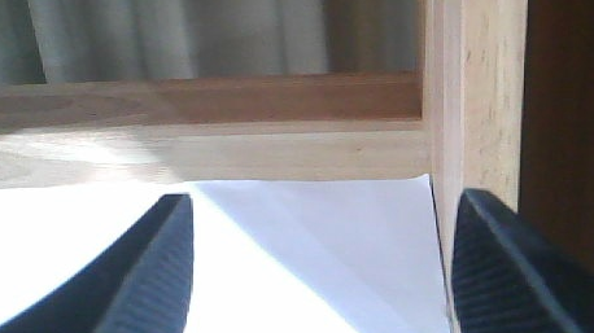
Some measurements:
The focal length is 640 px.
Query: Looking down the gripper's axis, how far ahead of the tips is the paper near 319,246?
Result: about 18.0cm
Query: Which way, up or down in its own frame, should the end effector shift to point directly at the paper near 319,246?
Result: down
